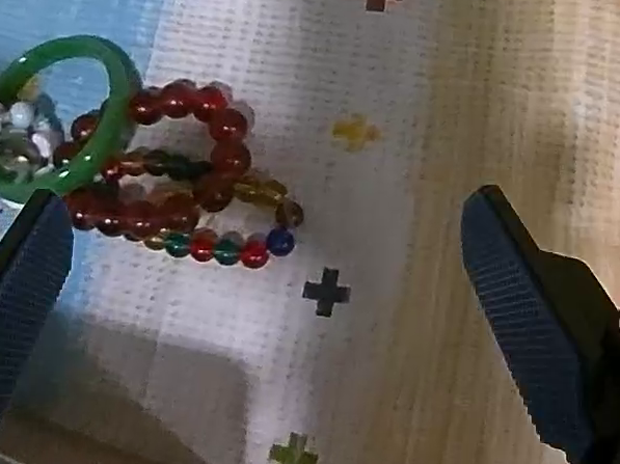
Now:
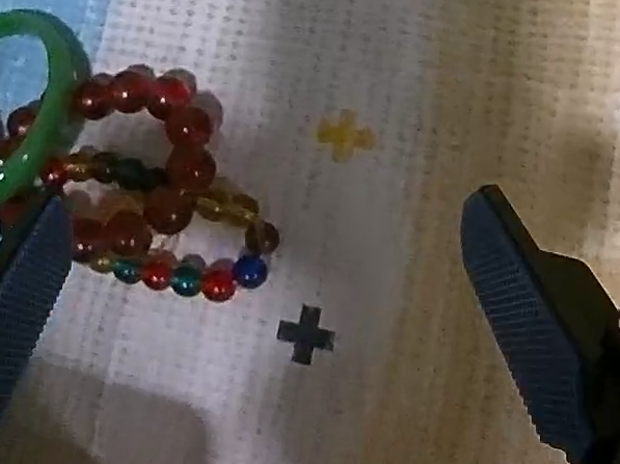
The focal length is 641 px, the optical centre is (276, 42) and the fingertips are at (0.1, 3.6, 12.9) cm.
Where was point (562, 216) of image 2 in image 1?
[535, 193]
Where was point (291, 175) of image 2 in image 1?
[313, 165]
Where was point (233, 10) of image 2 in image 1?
[261, 35]
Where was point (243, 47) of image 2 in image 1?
[271, 64]
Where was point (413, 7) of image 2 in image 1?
[411, 30]
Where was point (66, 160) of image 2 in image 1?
[123, 158]
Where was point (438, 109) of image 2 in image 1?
[432, 109]
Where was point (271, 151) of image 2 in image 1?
[296, 145]
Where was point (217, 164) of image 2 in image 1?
[252, 156]
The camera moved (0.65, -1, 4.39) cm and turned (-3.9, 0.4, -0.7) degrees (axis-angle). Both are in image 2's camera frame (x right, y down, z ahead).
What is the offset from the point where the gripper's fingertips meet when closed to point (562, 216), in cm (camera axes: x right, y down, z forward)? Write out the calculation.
Same point in image 1: (535, 193)
Lens distortion: large, but it mostly cancels out here
With the camera's turn undone = (535, 193) rotated by (3.9, -0.4, 0.7) degrees = (525, 150)
Shift in y = 150 - 216 = -66 px
Pixels from centre = 150 - 42 = 108 px
Depth = (focal length × move down - pixels from centre × move ahead) / shift = (641 × (-1) - 108 × 4.39) / (-66) = (-641 - 474.12) / (-66) = -1115.12 / (-66) = 16.9 cm
Right of the camera ≈ 8.4 cm
Down from the camera ≈ 5.1 cm
From the fingertips = (right, down, depth) - fingertips = (8.4, 5.1, 16.9) - (0.1, 3.6, 12.9) = (8.3, 1.5, 4.0) cm
Between the fingers? no
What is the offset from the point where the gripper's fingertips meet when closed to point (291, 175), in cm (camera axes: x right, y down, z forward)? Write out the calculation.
Same point in image 1: (313, 165)
Lens distortion: small
With the camera's turn undone = (313, 165) rotated by (3.9, -0.4, 0.7) degrees = (307, 121)
Shift in y = 121 - 175 = -54 px
Pixels from centre = 121 - 42 = 79 px
Depth = (focal length × move down - pixels from centre × move ahead) / shift = (641 × (-1) - 79 × 4.39) / (-54) = (-641 - 346.81) / (-54) = -987.81 / (-54) = 18.3 cm
Right of the camera = (x - centre x) × depth / focal length = (291 - 276) × 18.3 / 641 = 0.4 cm
Down from the camera = (y - centre y) × depth / focal length = (175 - 42) × 18.3 / 641 = 3.8 cm
From the fingertips = (right, down, depth) - fingertips = (0.4, 3.8, 18.3) - (0.1, 3.6, 12.9) = (0.3, 0.2, 5.4) cm
Between the fingers? no
